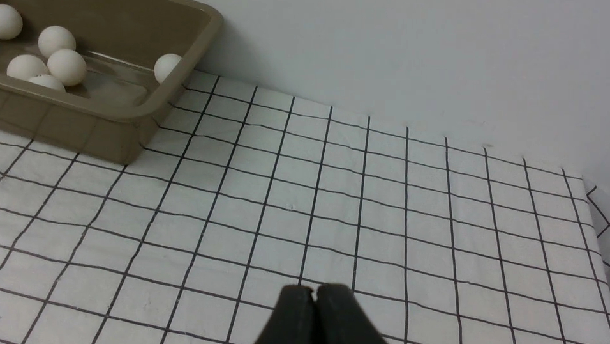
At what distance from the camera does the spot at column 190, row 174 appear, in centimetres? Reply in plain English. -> The camera is separated from the spot at column 190, row 174 by 58.1 centimetres.
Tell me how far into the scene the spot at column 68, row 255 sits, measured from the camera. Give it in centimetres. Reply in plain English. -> The distance between the lens and the spot at column 68, row 255 is 48.4 centimetres.
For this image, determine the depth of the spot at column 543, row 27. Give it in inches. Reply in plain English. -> The estimated depth of the spot at column 543, row 27 from the camera is 23.7 inches.
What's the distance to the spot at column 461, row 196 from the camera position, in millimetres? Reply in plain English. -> The camera is separated from the spot at column 461, row 196 by 634 millimetres.
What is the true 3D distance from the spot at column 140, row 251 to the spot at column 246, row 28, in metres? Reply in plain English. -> The actual distance between the spot at column 140, row 251 and the spot at column 246, row 28 is close to 0.299 metres.
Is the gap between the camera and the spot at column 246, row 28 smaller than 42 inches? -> yep
